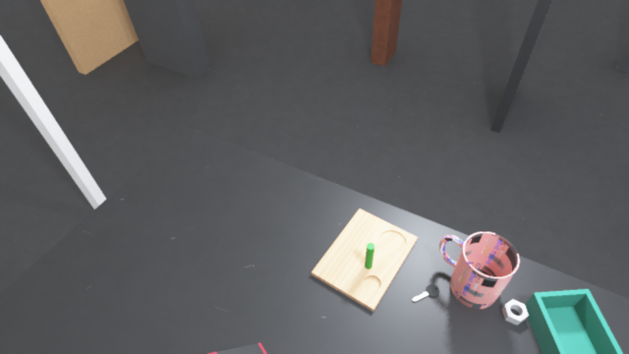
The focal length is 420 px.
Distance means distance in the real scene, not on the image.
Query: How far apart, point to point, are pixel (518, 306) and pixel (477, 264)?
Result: 9.3cm
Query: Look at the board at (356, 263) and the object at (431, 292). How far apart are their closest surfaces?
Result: 4.5cm
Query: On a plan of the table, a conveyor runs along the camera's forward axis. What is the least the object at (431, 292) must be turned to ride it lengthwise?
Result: 59 deg
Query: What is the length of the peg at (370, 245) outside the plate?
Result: 6.7cm
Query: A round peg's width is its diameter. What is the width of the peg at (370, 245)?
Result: 1.4cm
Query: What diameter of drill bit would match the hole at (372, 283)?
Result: 3.0cm
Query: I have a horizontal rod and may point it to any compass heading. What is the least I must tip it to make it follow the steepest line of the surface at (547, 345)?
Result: 90 deg
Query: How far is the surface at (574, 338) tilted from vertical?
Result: 90 deg
